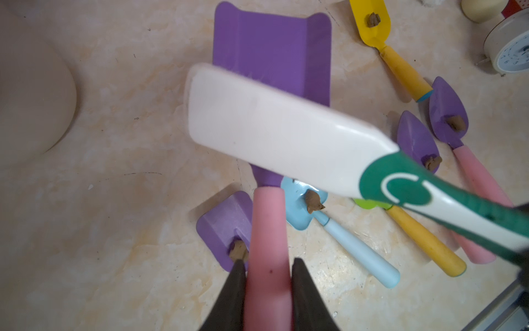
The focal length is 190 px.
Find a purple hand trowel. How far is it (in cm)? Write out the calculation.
Position in the image: (416, 141)
Edge pixels: (400, 119), (428, 159)
Apparent span = sqrt((428 - 400)**2 + (159 - 119)**2) = 49 px
Real span ~ 7.5 cm
Distance from the camera = focal length * real span / apparent span = 190 * 7.5 / 49 = 29.1 cm
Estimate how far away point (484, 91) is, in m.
0.34
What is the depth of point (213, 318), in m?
0.06
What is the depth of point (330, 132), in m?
0.07
